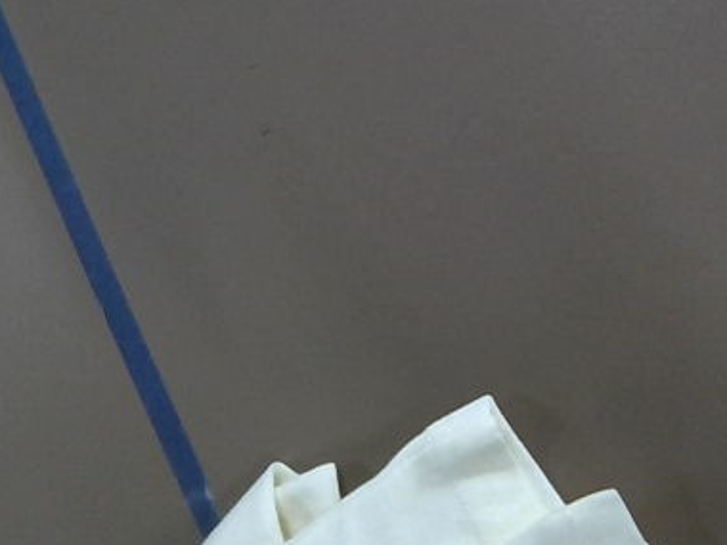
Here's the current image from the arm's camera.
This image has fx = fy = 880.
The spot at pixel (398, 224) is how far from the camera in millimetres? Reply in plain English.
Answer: The camera is separated from the spot at pixel (398, 224) by 268 millimeters.
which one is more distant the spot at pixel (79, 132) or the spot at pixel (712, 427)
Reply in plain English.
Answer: When the spot at pixel (79, 132) and the spot at pixel (712, 427) are compared by camera distance, the farther is the spot at pixel (79, 132).
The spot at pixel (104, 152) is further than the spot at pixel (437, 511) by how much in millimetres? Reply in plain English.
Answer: Compared with the spot at pixel (437, 511), the spot at pixel (104, 152) is farther from the lens by 41 millimeters.
